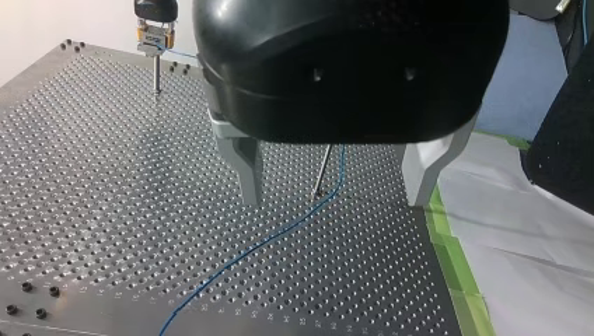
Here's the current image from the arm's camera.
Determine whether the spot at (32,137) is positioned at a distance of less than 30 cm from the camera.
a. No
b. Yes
a

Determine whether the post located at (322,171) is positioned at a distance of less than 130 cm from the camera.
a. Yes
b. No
a

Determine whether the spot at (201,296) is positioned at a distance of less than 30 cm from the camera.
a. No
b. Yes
a

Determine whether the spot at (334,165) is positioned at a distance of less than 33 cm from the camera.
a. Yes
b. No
b

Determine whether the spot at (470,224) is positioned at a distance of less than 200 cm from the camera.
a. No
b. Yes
b

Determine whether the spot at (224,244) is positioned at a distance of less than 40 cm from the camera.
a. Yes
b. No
b

